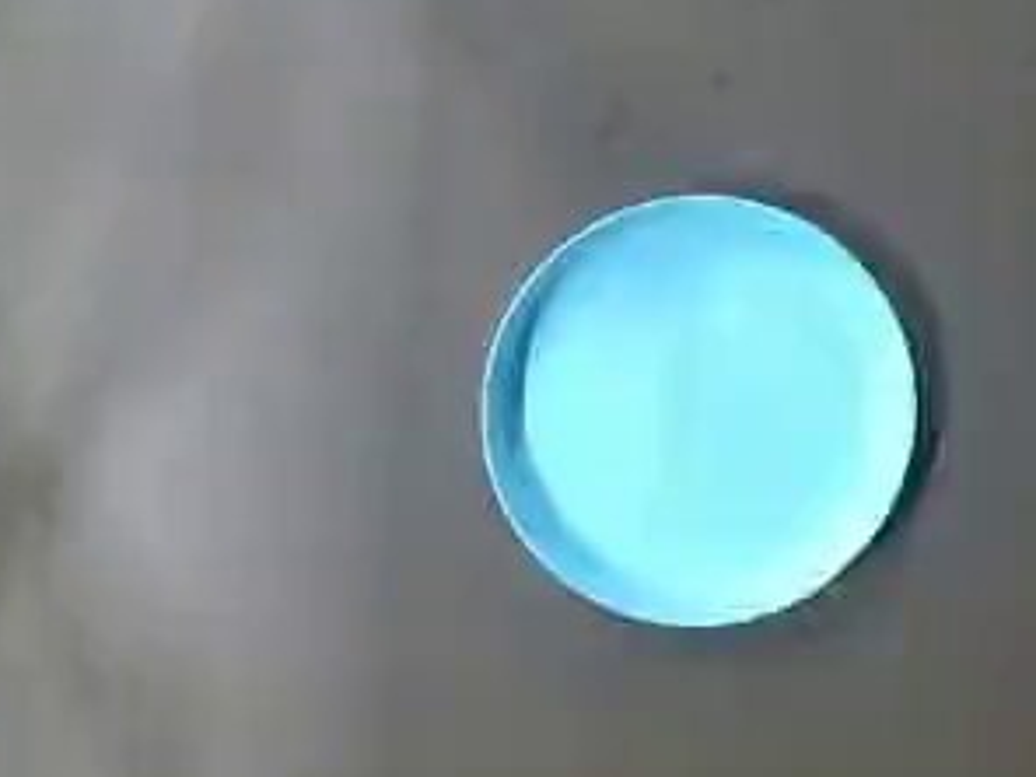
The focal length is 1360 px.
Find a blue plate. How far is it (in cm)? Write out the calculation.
Position in the image: (701, 379)
Edge pixels: (484, 411), (915, 411)
Size in the image = 915 - 484 = 431 px
Real size ≈ 18.5 cm
Distance from the camera = focal length * real size / size in the image = 1360 * 18.5 / 431 = 58.4 cm
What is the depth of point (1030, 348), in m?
0.59
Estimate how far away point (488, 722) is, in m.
0.62
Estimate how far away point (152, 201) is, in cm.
58.0
